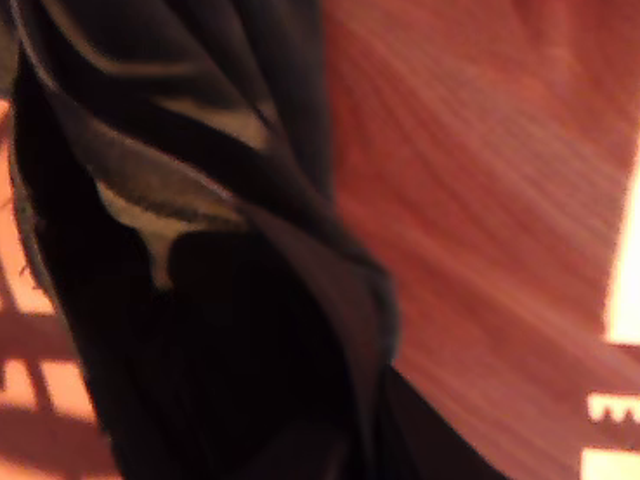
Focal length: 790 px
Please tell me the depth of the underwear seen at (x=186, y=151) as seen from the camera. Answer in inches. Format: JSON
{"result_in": 6.5}

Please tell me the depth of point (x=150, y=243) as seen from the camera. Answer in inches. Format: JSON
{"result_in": 6.7}

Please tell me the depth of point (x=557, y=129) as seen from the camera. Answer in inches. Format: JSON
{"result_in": 6.1}

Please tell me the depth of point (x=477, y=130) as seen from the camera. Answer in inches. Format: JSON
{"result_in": 6.2}

